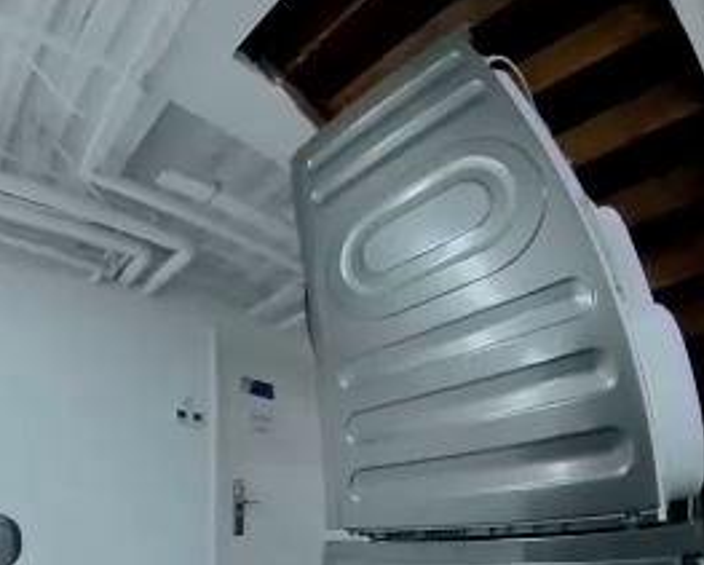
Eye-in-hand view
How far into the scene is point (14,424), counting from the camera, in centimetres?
The camera is 120.5 centimetres from point (14,424).
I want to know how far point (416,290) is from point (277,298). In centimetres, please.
That's roughly 208.7 centimetres.
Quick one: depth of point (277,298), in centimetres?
About 268.1 centimetres from the camera.
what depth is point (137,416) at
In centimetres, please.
About 171.2 centimetres from the camera.
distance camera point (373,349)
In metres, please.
About 0.677 metres from the camera.
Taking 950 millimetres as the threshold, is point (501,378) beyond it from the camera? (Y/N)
N
